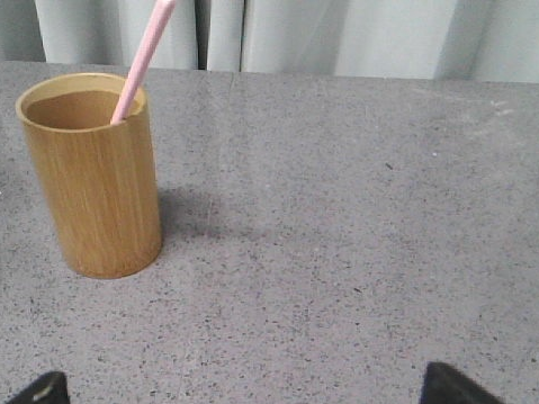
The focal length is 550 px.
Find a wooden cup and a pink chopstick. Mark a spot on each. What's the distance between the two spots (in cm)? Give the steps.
Wooden cup: at (93, 163), depth ≈ 34.6 cm
Pink chopstick: at (141, 55), depth ≈ 30.5 cm
Offset across the image ≈ 6.4 cm
Depth offset = 34.6 − 30.5 = 4.1 cm
Total distance = √(offset across the image² + depth offset²) = √(6.4² + 4.1²) = 7.6 cm
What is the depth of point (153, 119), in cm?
59.7
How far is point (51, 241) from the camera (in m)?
0.45
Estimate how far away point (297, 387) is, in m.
0.36
